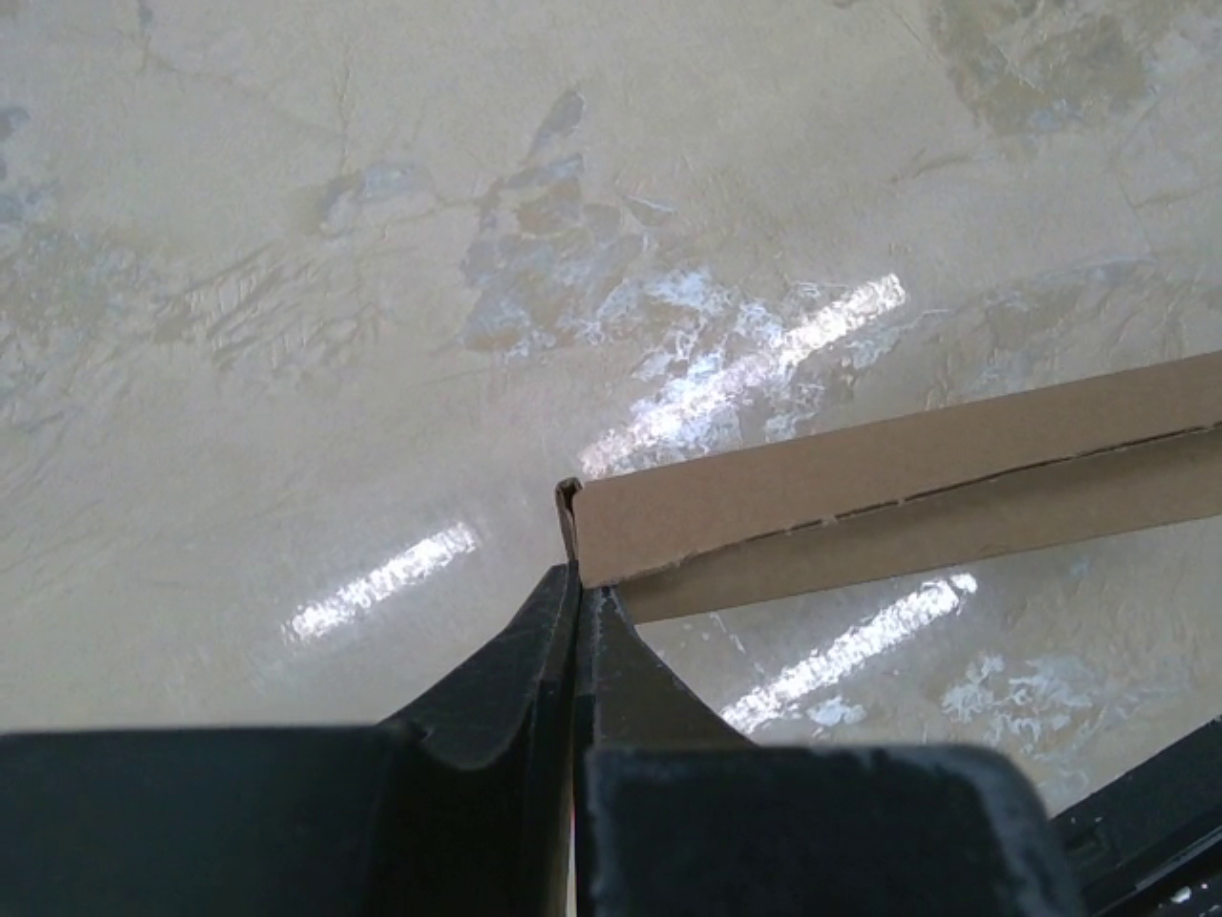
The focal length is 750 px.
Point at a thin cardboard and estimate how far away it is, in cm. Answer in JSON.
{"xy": [1114, 453], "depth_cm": 14.4}
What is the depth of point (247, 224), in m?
0.304
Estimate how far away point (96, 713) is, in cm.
28.3
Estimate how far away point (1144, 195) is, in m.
0.293
